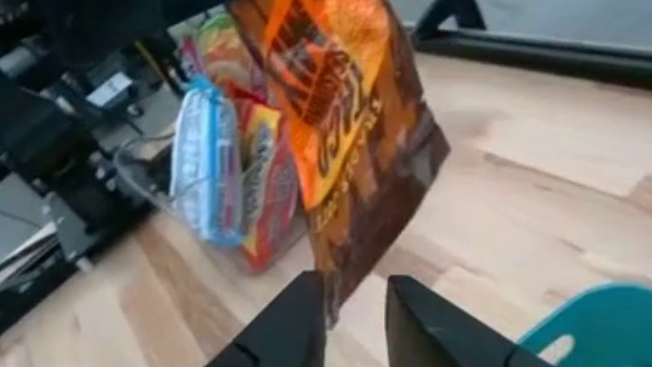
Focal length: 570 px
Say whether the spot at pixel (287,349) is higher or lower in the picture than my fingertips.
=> lower
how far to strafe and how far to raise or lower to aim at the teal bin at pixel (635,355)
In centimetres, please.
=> 13.9 cm to the right, 9.9 cm down
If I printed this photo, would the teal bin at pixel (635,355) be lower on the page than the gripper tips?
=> yes
